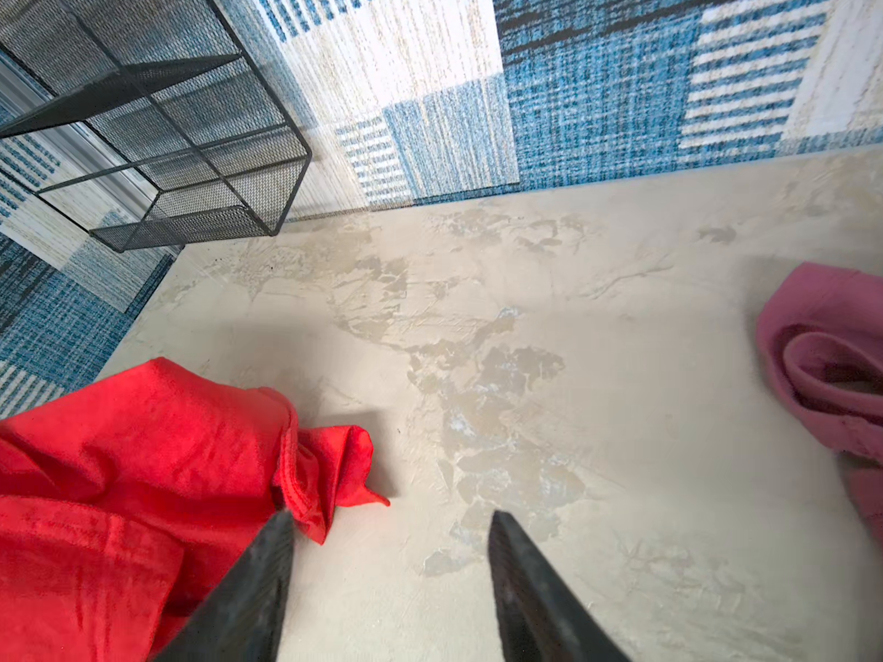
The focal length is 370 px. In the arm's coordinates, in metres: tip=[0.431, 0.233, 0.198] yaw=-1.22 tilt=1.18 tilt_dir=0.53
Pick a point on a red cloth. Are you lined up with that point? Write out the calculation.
Red cloth: pixel (38, 516)
Spot straight below the gripper: (509, 599)
Offset right in the image: about -0.209 m
Offset up in the image: about 0.031 m
Image right, in the arm's axes = (cos(yaw), sin(yaw)) = (cos(-1.22), sin(-1.22)) = (0.344, -0.939)
Image up, in the arm's axes = (-sin(yaw), cos(yaw)) = (0.939, 0.344)
Move = offset right * image right + offset up * image up = -0.209 * (0.344, -0.939) + 0.031 * (0.939, 0.344) = (-0.043, 0.207) m
New position = tip + move = (0.431, 0.233) + (-0.043, 0.207) = (0.388, 0.440) m
Length of the move = sqrt((-0.043)^2 + 0.207^2) = 0.211 m
Lined up (within 0.02 m)? 0.211 >= 0.02, so no
